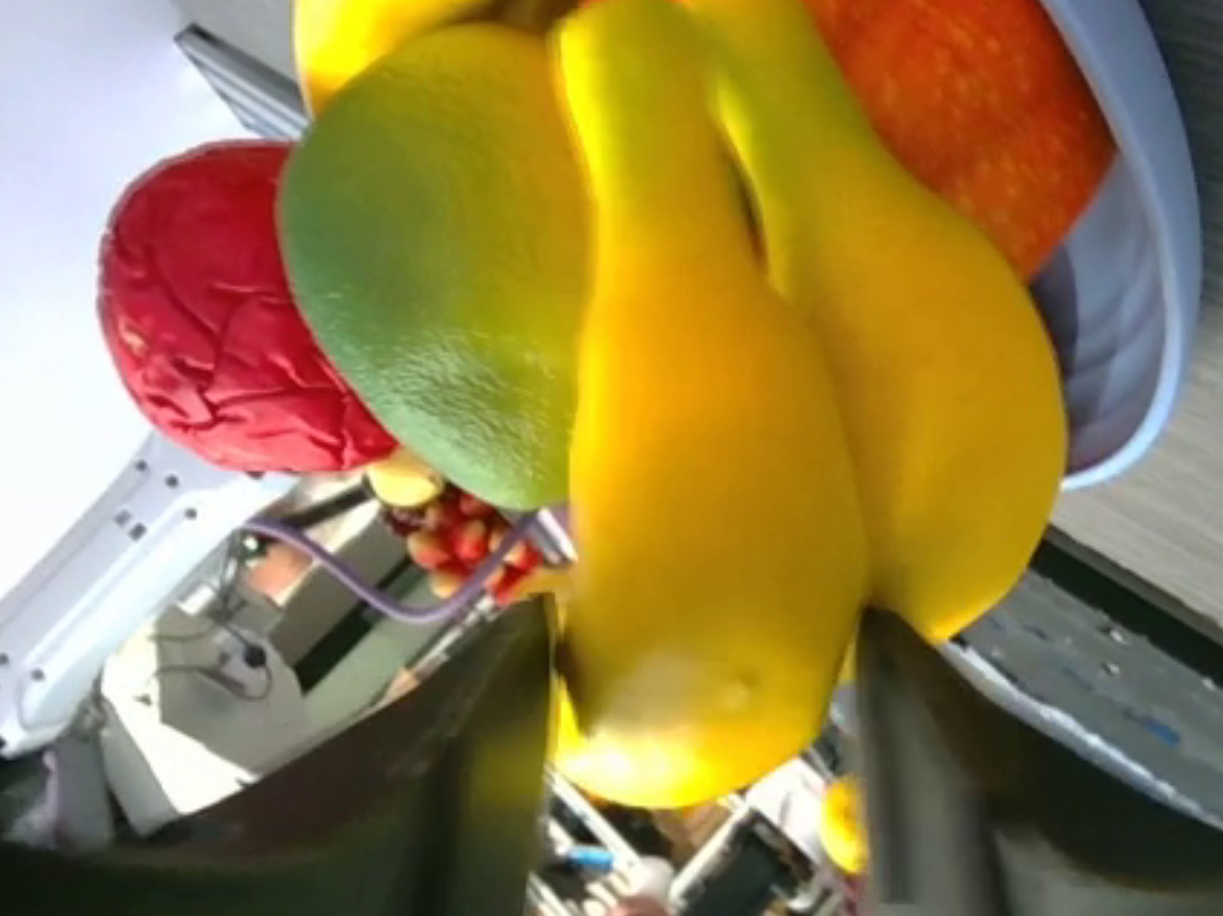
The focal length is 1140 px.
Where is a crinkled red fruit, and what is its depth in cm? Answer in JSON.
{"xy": [218, 356], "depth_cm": 19.6}
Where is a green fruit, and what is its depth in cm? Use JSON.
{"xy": [429, 197], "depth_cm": 14.6}
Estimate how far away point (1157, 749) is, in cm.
39.9
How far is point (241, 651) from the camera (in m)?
1.09
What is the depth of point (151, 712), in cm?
96.4
